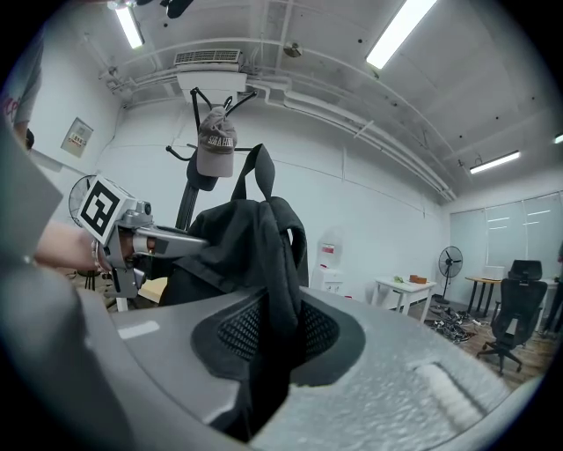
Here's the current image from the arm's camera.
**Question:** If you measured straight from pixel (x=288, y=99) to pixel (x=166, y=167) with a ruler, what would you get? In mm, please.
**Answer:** 1821mm

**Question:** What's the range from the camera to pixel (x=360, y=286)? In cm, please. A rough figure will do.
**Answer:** 176cm

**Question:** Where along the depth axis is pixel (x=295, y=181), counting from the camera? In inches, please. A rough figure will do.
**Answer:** 68in

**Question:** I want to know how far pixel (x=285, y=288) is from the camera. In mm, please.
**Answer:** 89mm

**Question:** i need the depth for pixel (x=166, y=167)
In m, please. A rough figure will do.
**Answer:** 1.40m

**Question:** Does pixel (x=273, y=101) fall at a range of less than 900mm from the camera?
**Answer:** No

